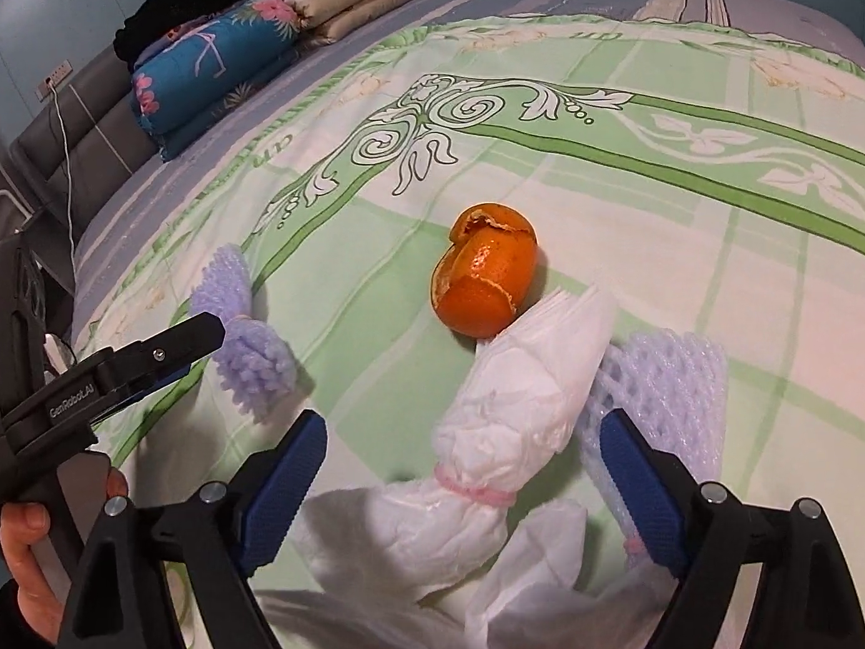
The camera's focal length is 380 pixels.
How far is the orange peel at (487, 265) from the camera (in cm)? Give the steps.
True size ≈ 6.0 cm
Edge pixels: (460, 334), (511, 208)
Apparent size = sqrt((511 - 460)^2 + (334 - 208)^2) = 136 px
Distance = focal length * true size / apparent size = 380 * 6.0 / 136 = 16.8 cm
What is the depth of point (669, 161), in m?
0.198
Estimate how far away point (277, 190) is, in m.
0.335
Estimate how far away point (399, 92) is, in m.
0.385
